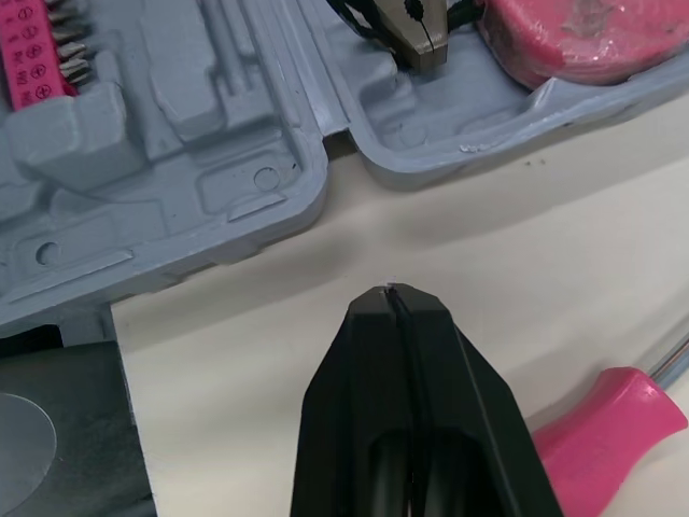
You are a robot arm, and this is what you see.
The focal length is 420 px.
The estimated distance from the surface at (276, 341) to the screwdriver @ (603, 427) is 3 inches.
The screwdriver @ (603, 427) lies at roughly 4 inches from the camera.
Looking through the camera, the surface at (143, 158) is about 5 inches away.
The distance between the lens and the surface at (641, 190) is 5 inches.
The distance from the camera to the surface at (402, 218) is 5 inches.
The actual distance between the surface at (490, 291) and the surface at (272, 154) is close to 3 inches.
